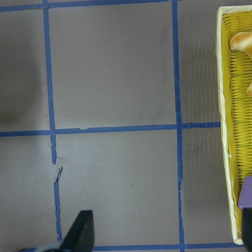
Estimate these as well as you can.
the tape at (18, 133) lateral side relative to the gripper: left
remaining fingertip advance to the tape at (18, 133) (centimeters): 31.5
vertical gripper jog to the tape at (18, 133) in wrist frame (centimeters; positive means up): +1.2
